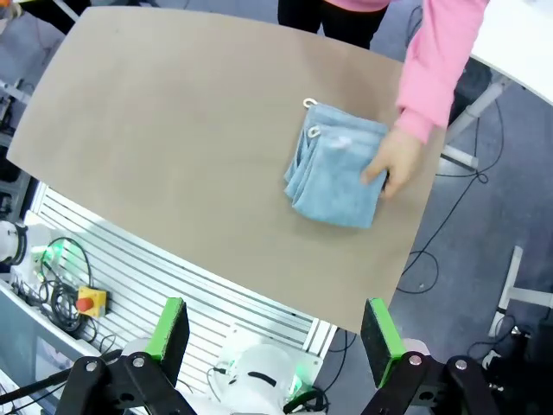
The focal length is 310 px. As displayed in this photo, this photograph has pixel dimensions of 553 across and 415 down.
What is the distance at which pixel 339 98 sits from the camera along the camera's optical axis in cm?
64.3

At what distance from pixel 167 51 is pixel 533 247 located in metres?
1.934

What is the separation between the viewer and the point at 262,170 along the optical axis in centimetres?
64.0

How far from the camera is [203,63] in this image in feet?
2.265

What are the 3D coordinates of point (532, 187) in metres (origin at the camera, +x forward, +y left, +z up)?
(1.374, -1.461, 0.155)

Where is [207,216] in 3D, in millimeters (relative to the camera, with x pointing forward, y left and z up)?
(640, 147, -5)

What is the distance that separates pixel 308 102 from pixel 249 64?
175 millimetres

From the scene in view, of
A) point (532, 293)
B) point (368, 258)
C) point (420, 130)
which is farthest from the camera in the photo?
point (532, 293)

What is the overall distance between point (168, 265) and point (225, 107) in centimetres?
42.3

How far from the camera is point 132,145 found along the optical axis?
26.89 inches

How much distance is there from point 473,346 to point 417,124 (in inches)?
57.17

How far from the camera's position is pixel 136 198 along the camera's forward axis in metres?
0.664

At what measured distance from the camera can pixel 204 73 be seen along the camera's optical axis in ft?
2.249

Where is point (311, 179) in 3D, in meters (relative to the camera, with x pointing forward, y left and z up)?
(0.565, -0.060, 0.063)

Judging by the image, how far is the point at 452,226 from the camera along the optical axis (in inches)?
55.86

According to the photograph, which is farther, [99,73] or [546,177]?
[546,177]

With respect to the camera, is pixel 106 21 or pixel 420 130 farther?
pixel 106 21

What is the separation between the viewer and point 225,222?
24.97 inches

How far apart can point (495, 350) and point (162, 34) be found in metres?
1.991

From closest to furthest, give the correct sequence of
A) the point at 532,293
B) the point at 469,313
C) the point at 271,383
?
1. the point at 271,383
2. the point at 532,293
3. the point at 469,313

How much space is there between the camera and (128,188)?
0.670 metres

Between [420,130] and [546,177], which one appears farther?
[546,177]

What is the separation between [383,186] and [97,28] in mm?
972
